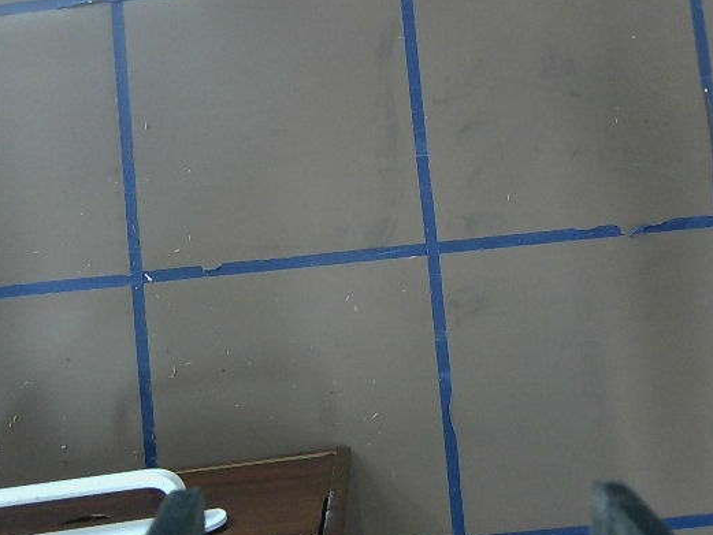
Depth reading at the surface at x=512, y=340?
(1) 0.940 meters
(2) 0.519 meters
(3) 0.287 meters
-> (2) 0.519 meters
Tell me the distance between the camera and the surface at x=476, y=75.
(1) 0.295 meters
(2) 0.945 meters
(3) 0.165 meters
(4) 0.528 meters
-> (4) 0.528 meters
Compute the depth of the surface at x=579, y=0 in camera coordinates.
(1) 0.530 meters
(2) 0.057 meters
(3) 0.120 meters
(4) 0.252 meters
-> (1) 0.530 meters
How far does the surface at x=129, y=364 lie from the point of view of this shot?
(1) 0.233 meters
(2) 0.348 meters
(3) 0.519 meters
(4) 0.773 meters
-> (3) 0.519 meters
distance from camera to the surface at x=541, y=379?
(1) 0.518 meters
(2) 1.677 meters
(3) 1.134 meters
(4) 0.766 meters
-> (1) 0.518 meters
